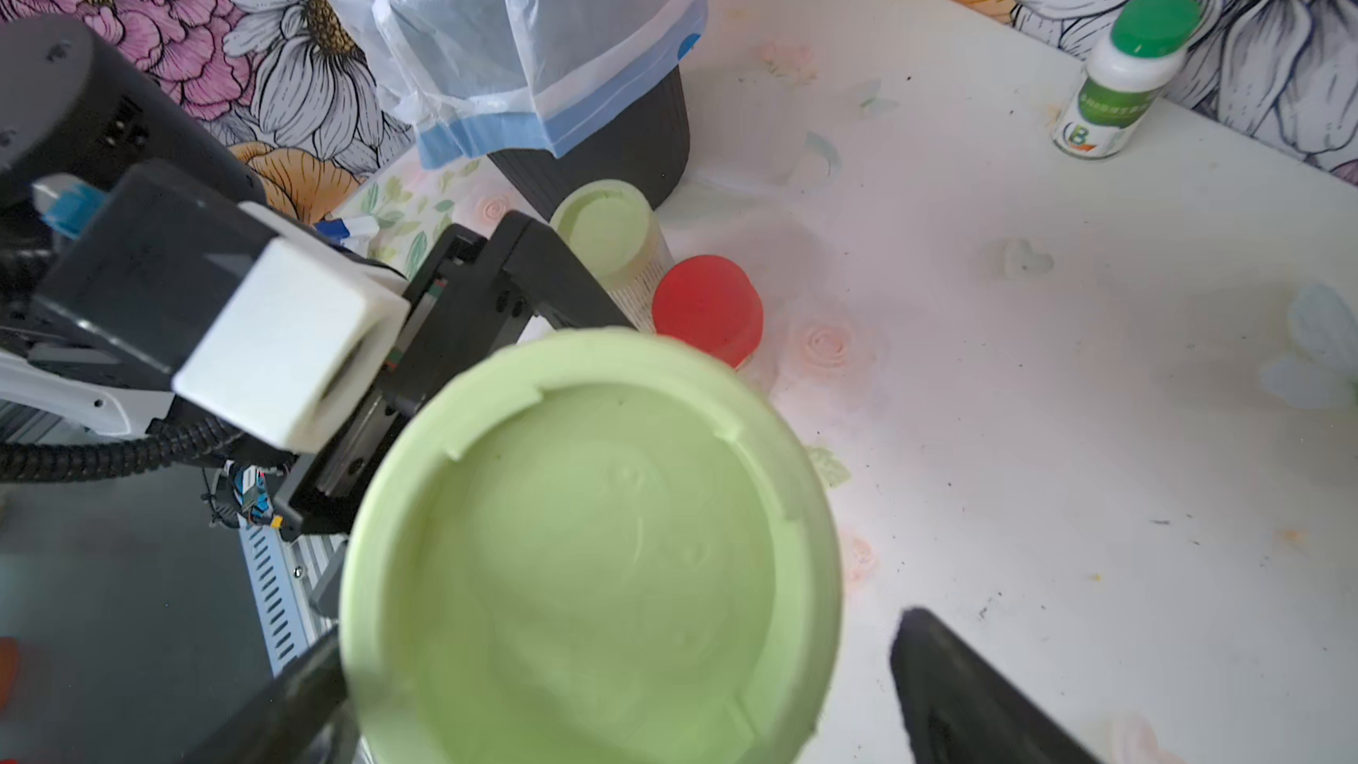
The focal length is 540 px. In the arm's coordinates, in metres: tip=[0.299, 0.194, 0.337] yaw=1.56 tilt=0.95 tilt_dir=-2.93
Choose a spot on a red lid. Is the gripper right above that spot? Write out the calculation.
Red lid: pixel (707, 309)
Spot straight below the gripper: (774, 615)
Gap right in the picture ≈ -0.014 m
Gap up in the picture ≈ 0.161 m
Picture right, in the arm's axes = (cos(yaw), sin(yaw)) = (cos(1.56), sin(1.56)) = (0.011, 1.000)
Picture up, in the arm's axes = (-sin(yaw), cos(yaw)) = (-1.000, 0.011)
Move = gap right × picture right + gap up × picture up = -0.014 × (0.011, 1.000) + 0.161 × (-1.000, 0.011) = (-0.161, -0.012) m
New position = tip + move = (0.299, 0.194) + (-0.161, -0.012) = (0.138, 0.182) m
Length of the move = √((-0.161)² + (-0.012)²) = 0.161 m
Lined up (within 0.02 m)? 0.161 ≥ 0.02, so no
